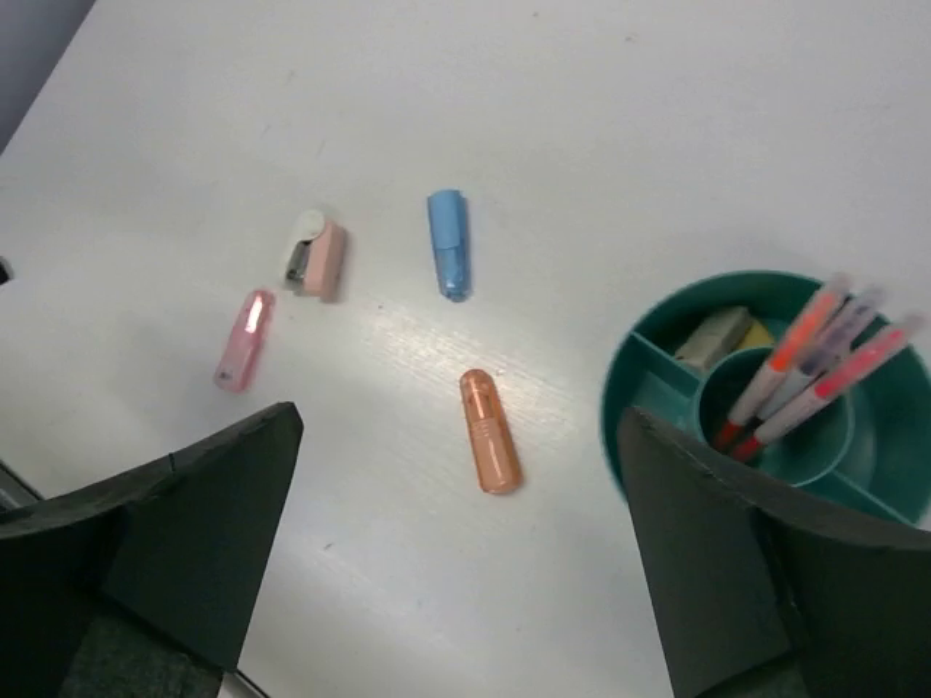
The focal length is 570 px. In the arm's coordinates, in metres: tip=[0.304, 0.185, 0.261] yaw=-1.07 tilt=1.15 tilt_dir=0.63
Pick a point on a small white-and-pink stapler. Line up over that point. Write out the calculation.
Small white-and-pink stapler: pixel (317, 256)
Going straight down, the gripper lands at: (574, 466)
Gap right in the image ~ -0.185 m
Gap up in the image ~ 0.157 m
Image right, in the arm's axes = (cos(yaw), sin(yaw)) = (cos(-1.07), sin(-1.07)) = (0.480, -0.877)
Image up, in the arm's axes = (-sin(yaw), cos(yaw)) = (0.877, 0.480)
Move = gap right * image right + gap up * image up = -0.185 * (0.480, -0.877) + 0.157 * (0.877, 0.480) = (0.049, 0.238) m
New position = tip + move = (0.304, 0.185) + (0.049, 0.238) = (0.353, 0.423) m
Length of the move = sqrt(0.049**2 + 0.238**2) = 0.243 m
Lined up before the move (within 0.02 m)? 0.243 >= 0.02, so no
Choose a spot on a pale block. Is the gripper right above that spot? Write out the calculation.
Pale block: pixel (716, 333)
Going straight down, the gripper lands at: (574, 466)
Gap right in the image ~ 0.087 m
Gap up in the image ~ 0.067 m
Image right, in the arm's axes = (cos(yaw), sin(yaw)) = (cos(-1.07), sin(-1.07)) = (0.480, -0.877)
Image up, in the arm's axes = (-sin(yaw), cos(yaw)) = (0.877, 0.480)
Move = gap right * image right + gap up * image up = 0.087 * (0.480, -0.877) + 0.067 * (0.877, 0.480) = (0.101, -0.044) m
New position = tip + move = (0.304, 0.185) + (0.101, -0.044) = (0.405, 0.141) m
Length of the move = sqrt(0.101**2 + (-0.044)**2) = 0.110 m
Lined up (within 0.02 m)? 0.110 >= 0.02, so no
